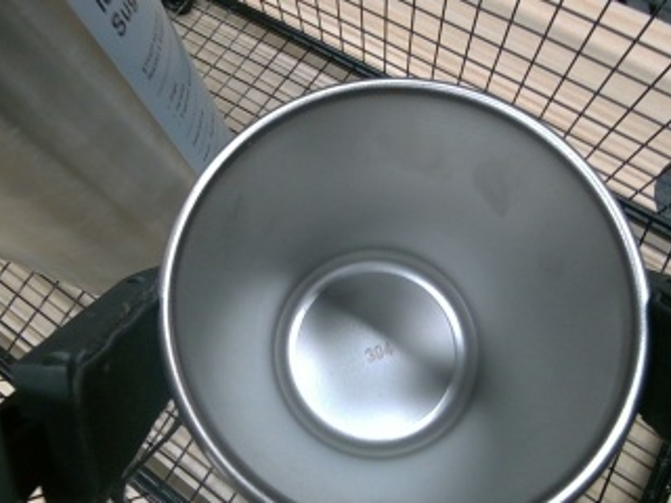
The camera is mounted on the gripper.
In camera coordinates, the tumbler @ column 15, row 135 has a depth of 8.9 cm.
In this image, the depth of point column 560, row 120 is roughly 21.4 cm.
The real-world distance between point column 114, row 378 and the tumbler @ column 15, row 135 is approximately 5.5 cm.
